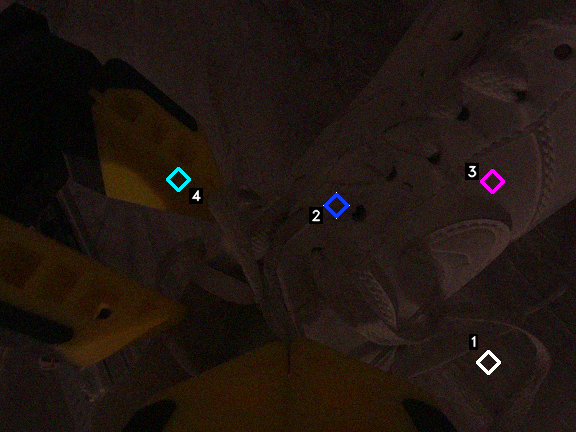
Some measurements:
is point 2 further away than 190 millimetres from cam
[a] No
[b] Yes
[a] No

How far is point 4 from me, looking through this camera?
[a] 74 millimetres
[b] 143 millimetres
[b] 143 millimetres

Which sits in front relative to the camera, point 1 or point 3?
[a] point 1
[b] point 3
[b] point 3

